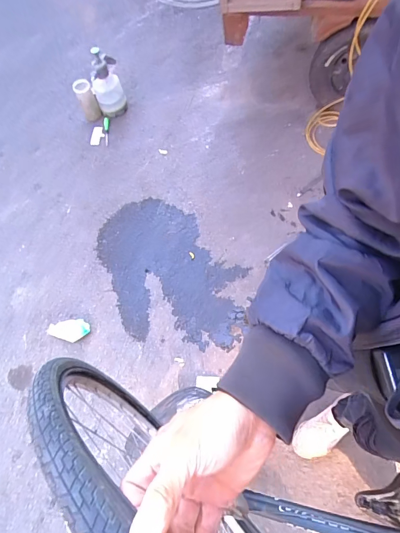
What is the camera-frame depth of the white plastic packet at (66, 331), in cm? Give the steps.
Opposite edges: (46, 332), (90, 330)
True span across the view ≈ 18.1 cm
Apparent span = √((90 − 46)² + (332 − 330)²) = 44 px
Focal length ≈ 340 px
Distance = focal length × true span ÷ apparent span = 340 × 18.1 ÷ 44 = 139.9 cm
